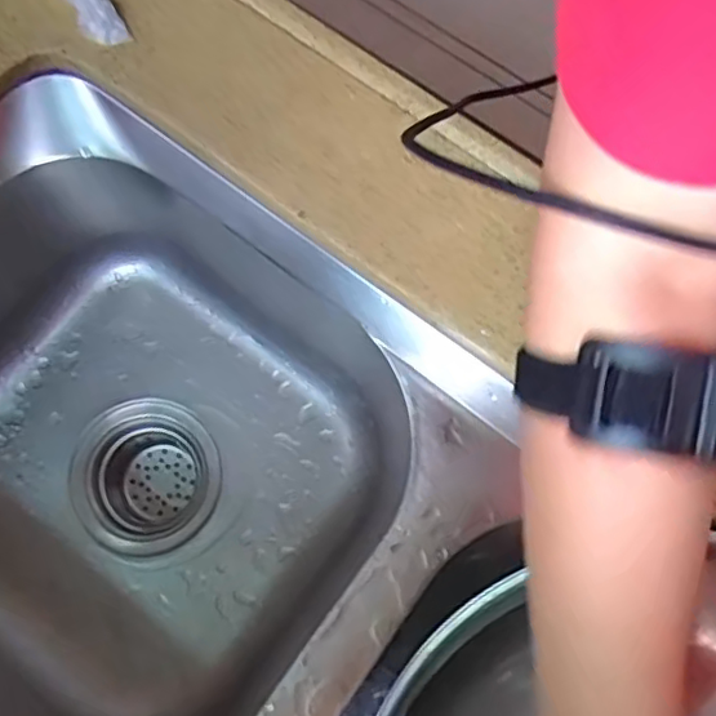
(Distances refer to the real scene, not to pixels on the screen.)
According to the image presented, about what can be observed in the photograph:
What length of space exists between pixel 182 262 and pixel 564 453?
1.169 feet

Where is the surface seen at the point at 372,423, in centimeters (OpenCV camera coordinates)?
(1.0, 4.6, 51.3)

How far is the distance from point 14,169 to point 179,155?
101 millimetres

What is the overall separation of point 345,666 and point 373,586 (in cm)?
4.0

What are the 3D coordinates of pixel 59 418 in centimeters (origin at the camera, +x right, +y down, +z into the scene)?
(-21.9, 4.4, 52.8)

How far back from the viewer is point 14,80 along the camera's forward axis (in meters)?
0.391

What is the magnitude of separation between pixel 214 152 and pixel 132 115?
0.058 meters

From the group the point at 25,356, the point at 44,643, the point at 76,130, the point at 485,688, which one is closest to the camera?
the point at 485,688

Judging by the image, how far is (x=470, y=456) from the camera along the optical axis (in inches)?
15.40

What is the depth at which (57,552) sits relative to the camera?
50.9 cm

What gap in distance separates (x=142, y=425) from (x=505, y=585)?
28.9 centimetres

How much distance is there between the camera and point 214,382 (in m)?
0.543

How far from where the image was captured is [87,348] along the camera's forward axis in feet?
1.767

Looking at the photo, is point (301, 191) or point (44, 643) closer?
point (301, 191)

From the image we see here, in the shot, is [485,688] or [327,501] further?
[327,501]

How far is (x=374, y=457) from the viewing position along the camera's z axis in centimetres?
51.1

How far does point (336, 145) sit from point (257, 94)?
52mm

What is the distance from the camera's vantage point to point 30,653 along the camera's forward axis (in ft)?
1.528

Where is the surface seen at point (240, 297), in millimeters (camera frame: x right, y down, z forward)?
(-86, -45, 531)

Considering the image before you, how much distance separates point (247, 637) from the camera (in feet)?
1.589

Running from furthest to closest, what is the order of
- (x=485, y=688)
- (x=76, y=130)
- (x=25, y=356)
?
(x=25, y=356)
(x=76, y=130)
(x=485, y=688)

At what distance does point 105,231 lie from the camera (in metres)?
0.504

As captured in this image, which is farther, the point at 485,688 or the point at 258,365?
the point at 258,365
